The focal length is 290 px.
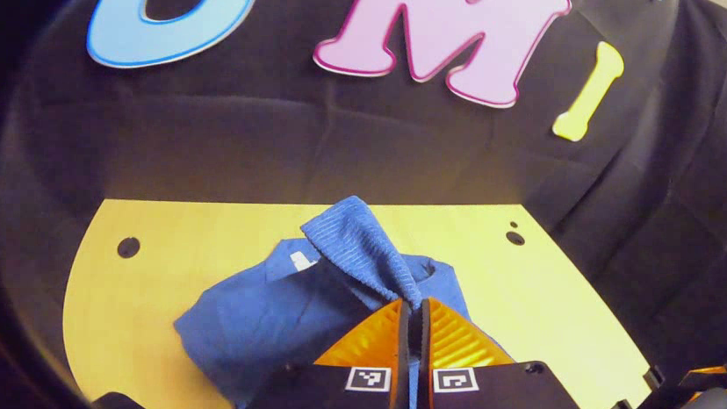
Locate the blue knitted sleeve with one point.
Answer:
(361, 240)

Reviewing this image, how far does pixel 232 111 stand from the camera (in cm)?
37.0

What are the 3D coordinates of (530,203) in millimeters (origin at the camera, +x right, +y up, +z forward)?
(487, 5, 718)

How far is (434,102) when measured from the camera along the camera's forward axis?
432mm

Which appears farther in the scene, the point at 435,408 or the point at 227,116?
the point at 227,116

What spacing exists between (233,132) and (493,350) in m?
0.447

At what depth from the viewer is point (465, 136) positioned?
503 mm

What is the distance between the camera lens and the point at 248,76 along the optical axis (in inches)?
13.31

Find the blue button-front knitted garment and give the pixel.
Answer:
(264,319)

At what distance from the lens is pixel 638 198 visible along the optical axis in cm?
62.7

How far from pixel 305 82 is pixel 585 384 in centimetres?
73.7

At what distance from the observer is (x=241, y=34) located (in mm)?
284

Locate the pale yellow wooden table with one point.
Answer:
(141, 293)

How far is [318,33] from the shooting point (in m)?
0.314

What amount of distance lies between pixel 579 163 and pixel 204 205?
940 mm

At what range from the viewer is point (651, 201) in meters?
0.617

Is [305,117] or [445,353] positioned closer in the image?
[445,353]

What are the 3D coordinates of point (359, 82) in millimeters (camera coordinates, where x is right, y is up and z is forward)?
(-12, 205, 382)

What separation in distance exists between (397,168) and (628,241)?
3.447ft

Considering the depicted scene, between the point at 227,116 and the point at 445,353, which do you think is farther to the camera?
the point at 227,116
